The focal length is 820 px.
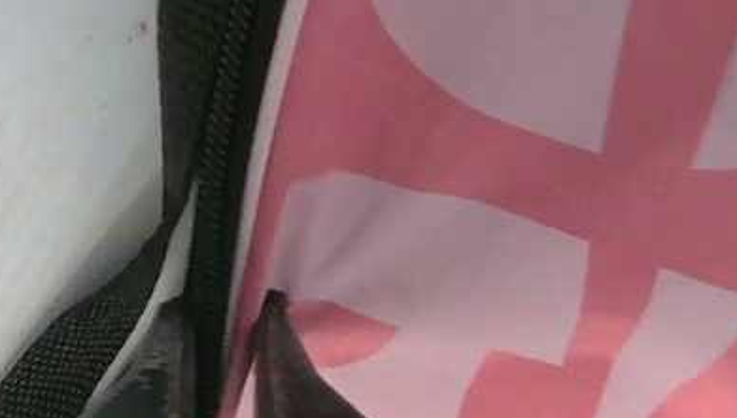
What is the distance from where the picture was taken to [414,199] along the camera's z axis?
15.5 cm

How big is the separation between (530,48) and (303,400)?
0.080 metres

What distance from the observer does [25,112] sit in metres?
0.126

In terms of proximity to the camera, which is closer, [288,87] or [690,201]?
[288,87]

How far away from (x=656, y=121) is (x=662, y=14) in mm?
23

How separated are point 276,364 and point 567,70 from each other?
8.0 cm

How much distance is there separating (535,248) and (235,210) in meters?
0.074

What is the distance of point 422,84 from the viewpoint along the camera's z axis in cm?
14.3

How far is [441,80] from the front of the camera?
0.144 m

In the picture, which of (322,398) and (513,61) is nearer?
(322,398)

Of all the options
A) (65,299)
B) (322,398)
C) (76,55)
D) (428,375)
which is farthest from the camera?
(428,375)

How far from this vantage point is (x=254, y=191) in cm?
12.7

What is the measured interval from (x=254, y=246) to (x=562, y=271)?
75 millimetres

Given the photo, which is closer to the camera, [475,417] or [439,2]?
[439,2]

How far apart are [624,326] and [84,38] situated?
0.139 metres

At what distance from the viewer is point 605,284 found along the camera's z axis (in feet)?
0.619

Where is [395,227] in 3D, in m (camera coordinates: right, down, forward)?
(0.004, 0.004, 0.157)

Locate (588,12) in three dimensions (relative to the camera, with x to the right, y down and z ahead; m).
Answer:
(0.037, -0.034, 0.149)

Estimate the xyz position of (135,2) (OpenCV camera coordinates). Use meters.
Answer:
(-0.036, -0.032, 0.123)

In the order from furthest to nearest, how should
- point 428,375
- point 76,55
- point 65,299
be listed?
1. point 428,375
2. point 65,299
3. point 76,55

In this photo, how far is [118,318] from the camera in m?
0.143

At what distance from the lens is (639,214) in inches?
7.13

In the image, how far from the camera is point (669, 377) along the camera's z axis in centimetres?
21.6
